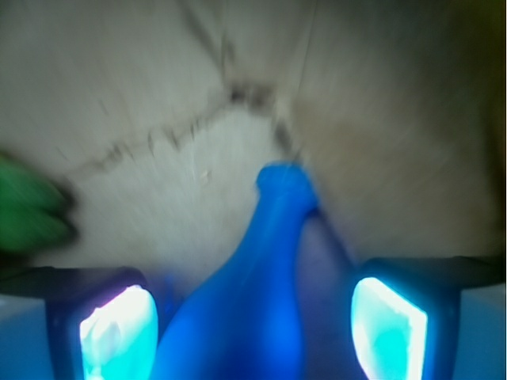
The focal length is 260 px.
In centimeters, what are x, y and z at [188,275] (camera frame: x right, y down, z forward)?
(-1.5, 2.3, 7.5)

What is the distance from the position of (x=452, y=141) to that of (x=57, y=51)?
5.10 inches

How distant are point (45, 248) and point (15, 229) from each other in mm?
16

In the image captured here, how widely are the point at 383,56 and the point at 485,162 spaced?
4.6 cm

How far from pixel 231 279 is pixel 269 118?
4.8cm

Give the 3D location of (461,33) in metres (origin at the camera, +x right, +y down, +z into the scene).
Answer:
(0.068, -0.049, 0.070)

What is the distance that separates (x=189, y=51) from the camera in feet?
0.263

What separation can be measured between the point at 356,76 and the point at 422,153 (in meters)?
0.031

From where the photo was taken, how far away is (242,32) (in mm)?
77

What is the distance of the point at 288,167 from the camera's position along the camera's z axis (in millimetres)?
77

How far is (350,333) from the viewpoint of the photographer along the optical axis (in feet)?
0.246

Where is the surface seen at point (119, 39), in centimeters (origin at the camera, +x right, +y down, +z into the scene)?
(-3.9, -5.0, 8.0)

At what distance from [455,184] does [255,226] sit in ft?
0.201

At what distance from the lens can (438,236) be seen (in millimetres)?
70

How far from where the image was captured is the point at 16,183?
6.1cm

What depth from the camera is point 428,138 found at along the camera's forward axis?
0.250ft

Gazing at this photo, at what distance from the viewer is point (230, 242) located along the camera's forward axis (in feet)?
0.250

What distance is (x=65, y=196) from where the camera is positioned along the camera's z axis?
7.6 cm
